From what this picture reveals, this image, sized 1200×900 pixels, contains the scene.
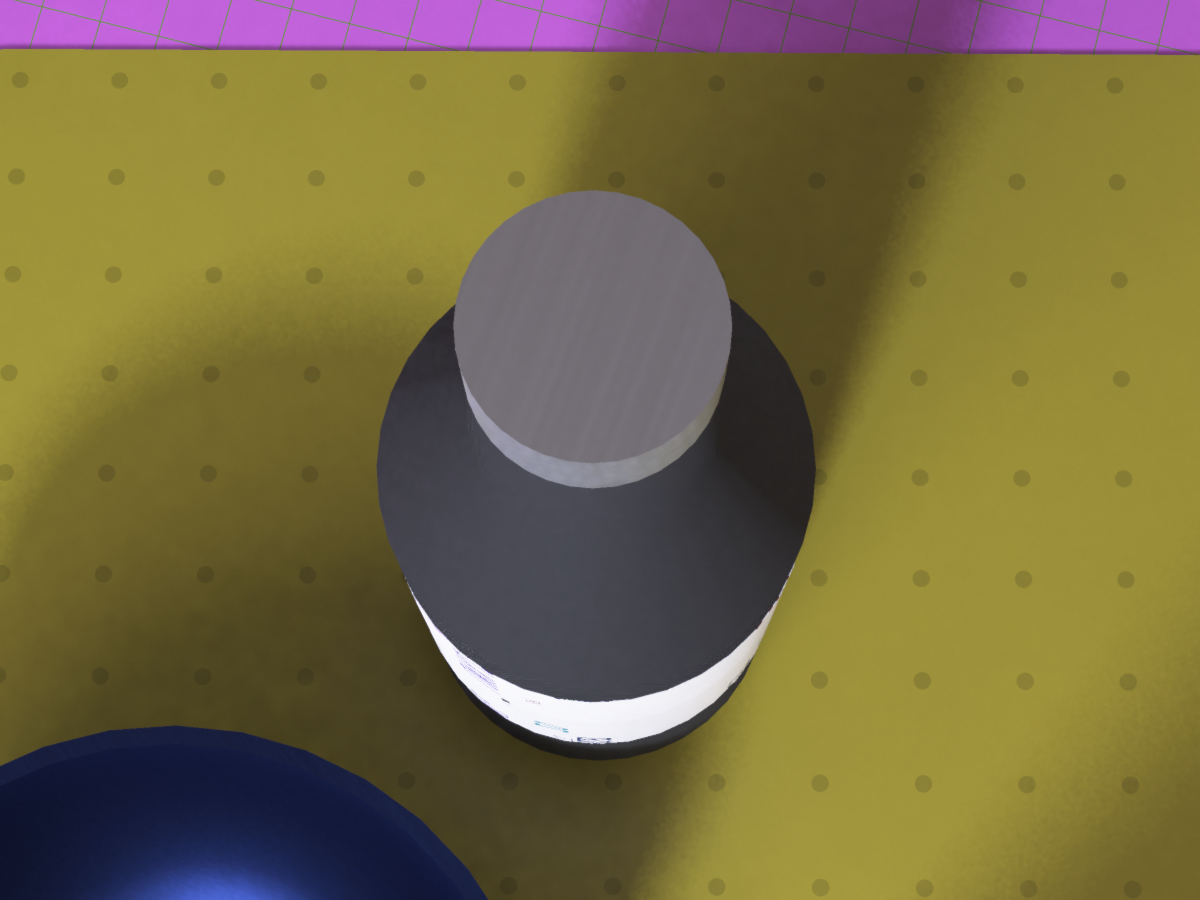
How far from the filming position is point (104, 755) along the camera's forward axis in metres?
0.52

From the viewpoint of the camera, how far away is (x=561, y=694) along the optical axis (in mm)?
443

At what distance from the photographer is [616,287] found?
0.34 m

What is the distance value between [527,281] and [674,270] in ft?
0.05

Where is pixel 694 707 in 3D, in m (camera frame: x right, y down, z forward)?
(0.015, 0.041, 0.506)

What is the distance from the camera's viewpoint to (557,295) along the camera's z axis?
0.34 m

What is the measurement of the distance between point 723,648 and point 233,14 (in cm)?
20.7

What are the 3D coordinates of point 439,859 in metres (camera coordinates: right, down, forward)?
(-0.026, 0.066, 0.508)

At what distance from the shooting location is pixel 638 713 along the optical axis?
0.47 meters

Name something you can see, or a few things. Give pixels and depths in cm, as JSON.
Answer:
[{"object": "bottle", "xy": [596, 479], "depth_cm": 34.9}]

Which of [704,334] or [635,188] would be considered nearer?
[704,334]

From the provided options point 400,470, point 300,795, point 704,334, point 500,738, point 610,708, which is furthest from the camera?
point 500,738

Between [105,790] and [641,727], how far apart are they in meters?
0.10

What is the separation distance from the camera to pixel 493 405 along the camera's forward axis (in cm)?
33.9

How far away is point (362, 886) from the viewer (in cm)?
54.1

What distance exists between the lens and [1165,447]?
57.3cm

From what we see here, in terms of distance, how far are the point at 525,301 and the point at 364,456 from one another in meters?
0.23

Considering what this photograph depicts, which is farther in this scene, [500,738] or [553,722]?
[500,738]
